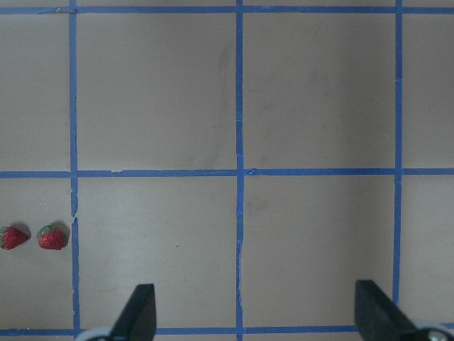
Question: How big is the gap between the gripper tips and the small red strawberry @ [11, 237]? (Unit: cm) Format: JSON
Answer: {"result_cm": 43.8}

